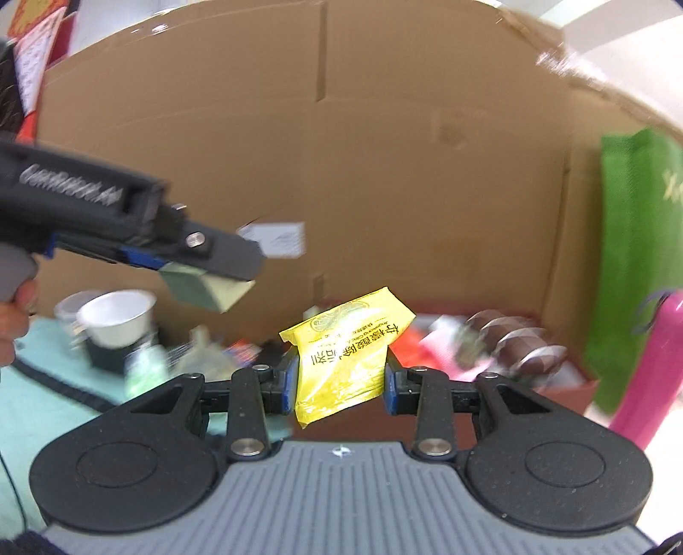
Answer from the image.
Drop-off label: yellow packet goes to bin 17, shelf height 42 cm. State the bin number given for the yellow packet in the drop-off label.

The yellow packet goes to bin 17.

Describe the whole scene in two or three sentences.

A black and grey gripper holds a crinkled yellow packet with dark printing between its two fingers. Behind it is a cluttered table with a white bowl-like container on the left and a box of assorted items, backed by a tall sheet of brown cardboard. Another gripper-like tool reaches in from the left holding a small pale green object, while a green bag and a bright pink object stand on the right.

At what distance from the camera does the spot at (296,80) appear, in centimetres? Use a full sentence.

The spot at (296,80) sits 30 centimeters from the camera.

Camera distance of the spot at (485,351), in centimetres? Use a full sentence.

The spot at (485,351) sits 28 centimeters from the camera.

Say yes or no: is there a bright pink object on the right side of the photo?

Yes, there is a bright pink object on the right side.

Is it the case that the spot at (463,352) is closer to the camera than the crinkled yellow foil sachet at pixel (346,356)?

No

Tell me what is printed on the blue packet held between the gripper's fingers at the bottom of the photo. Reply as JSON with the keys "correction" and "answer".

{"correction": "The packet held there is yellow, not blue.", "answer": "It has dark printed characters on it."}

